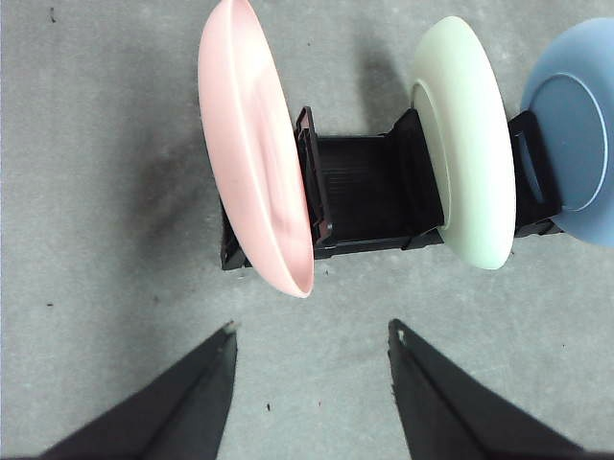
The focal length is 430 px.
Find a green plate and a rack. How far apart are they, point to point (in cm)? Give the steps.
Green plate: pixel (465, 144), depth ≈ 28.1 cm
Rack: pixel (361, 191), depth ≈ 42.3 cm
Gap across the image ≈ 5.5 cm
Depth gap = 42.3 - 28.1 = 14.2 cm
Straight-line distance = √(gap across the image² + depth gap²) = √(5.5² + 14.2²) = 15.2 cm
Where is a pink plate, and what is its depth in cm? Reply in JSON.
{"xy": [254, 164], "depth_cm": 20.8}
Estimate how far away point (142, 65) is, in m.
0.393
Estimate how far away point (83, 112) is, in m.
0.365
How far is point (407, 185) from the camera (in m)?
0.407
